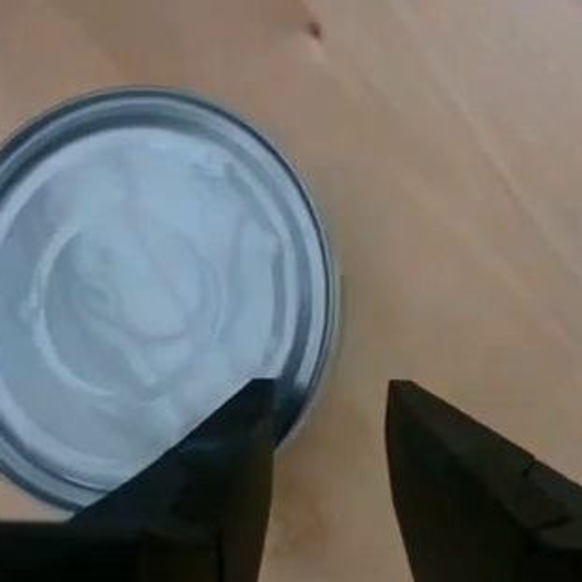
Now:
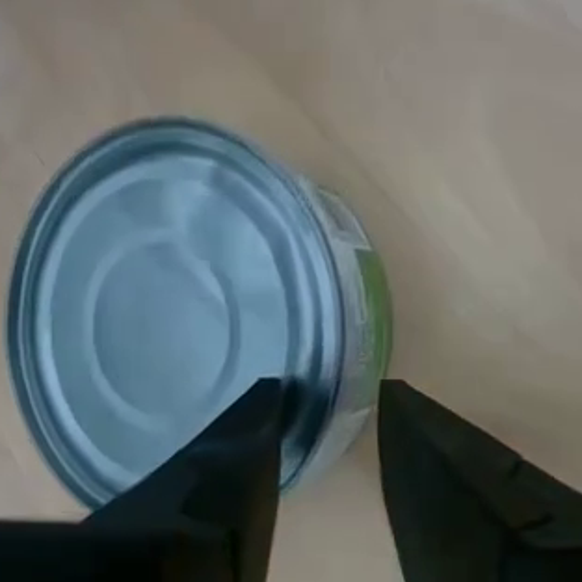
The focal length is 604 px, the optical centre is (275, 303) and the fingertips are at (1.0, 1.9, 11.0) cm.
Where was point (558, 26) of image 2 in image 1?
[379, 108]
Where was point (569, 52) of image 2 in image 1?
[386, 131]
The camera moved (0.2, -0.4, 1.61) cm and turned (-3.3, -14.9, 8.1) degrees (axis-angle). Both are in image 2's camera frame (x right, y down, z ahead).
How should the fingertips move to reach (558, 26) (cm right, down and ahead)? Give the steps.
Match in image 1: (379, 108)
Lens distortion: too large to triangulate
Depth: about 10.9 cm
Right of the camera = (x - centre x) * depth / focal length = (558 - 275) * 10.9 / 604 = 5.1 cm
Down from the camera = (y - centre y) * depth / focal length = (26 - 303) * 10.9 / 604 = -5.0 cm
Offset = (right, down, depth) - fingertips = (5.1, -5.0, 10.9) - (1.0, 1.9, 11.0) = (4.1, -6.9, -0.1) cm
Is that point where the fingertips would close? no
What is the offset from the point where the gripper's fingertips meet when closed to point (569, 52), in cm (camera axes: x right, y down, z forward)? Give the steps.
Match in image 1: (386, 131)
Lens distortion: too large to triangulate
Depth: about 10.9 cm
Right of the camera = (x - centre x) * depth / focal length = (569 - 275) * 10.9 / 604 = 5.3 cm
Down from the camera = (y - centre y) * depth / focal length = (52 - 303) * 10.9 / 604 = -4.5 cm
Offset = (right, down, depth) - fingertips = (5.3, -4.5, 10.9) - (1.0, 1.9, 11.0) = (4.3, -6.4, -0.1) cm
Is that point where the fingertips would close? no
